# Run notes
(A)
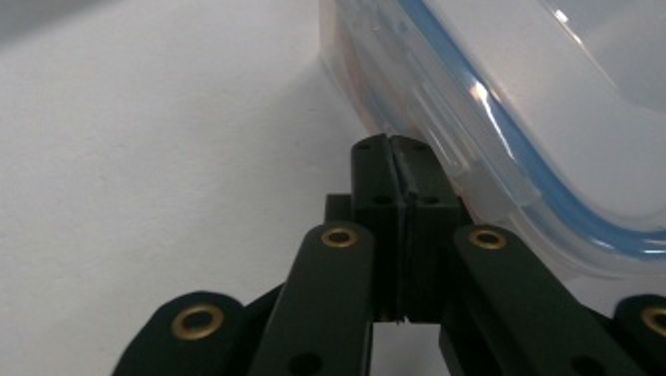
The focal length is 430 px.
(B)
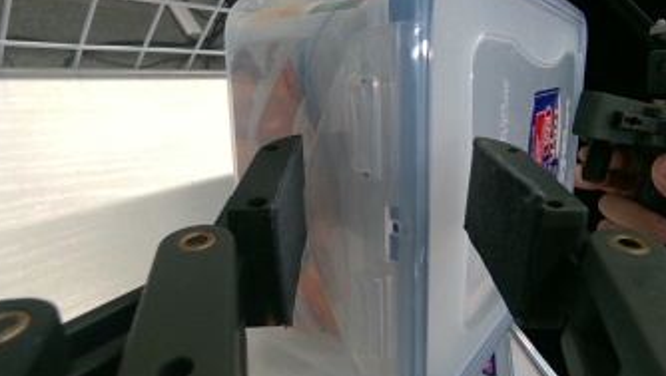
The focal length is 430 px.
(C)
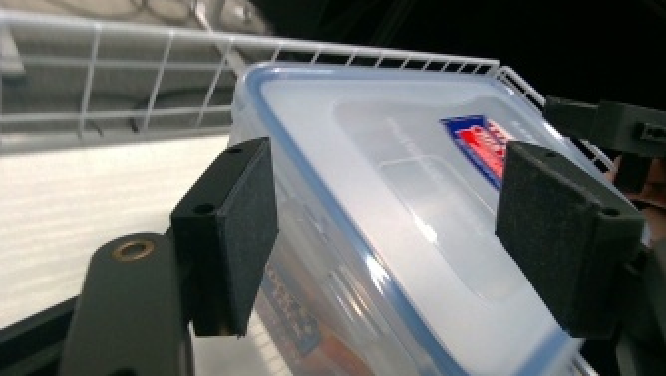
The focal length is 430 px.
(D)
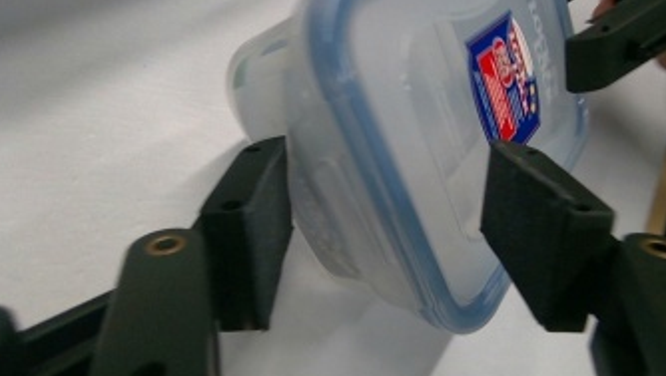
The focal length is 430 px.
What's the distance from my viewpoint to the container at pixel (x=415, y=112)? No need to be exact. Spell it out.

Ninety-six millimetres

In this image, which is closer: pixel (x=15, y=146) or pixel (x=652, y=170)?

Pixel (x=15, y=146)

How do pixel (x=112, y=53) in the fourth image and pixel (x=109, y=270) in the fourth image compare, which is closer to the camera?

Pixel (x=109, y=270) in the fourth image

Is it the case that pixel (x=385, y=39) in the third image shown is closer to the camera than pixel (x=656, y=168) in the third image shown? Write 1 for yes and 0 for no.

0

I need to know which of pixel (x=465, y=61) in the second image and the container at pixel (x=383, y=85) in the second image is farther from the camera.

Pixel (x=465, y=61) in the second image

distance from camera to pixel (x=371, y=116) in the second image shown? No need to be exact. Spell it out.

One hundred eleven millimetres

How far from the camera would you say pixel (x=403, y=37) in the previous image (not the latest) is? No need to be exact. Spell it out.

One thousand five hundred nineteen millimetres

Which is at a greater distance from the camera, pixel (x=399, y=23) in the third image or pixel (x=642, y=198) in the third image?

Pixel (x=399, y=23) in the third image

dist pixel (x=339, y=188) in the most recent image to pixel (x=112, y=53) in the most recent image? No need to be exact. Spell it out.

Ninety-eight millimetres

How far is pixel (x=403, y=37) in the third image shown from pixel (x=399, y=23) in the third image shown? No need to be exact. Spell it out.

Fifty-one millimetres

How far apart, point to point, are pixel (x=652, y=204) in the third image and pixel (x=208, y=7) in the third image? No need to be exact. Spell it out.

One thousand nine hundred eight millimetres

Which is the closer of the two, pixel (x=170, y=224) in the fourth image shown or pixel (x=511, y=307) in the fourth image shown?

Pixel (x=170, y=224) in the fourth image shown

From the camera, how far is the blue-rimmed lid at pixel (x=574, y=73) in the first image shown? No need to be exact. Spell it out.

One hundred sixty-six millimetres

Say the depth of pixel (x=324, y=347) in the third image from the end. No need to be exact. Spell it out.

One hundred sixty-two millimetres

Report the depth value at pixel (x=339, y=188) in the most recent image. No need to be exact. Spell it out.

Ninety-nine millimetres

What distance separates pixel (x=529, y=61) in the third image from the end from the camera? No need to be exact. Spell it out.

One hundred ninety millimetres

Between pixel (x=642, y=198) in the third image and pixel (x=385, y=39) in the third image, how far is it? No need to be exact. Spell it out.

One thousand four hundred nineteen millimetres

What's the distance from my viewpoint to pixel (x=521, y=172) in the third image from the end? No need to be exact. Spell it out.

Ninety millimetres

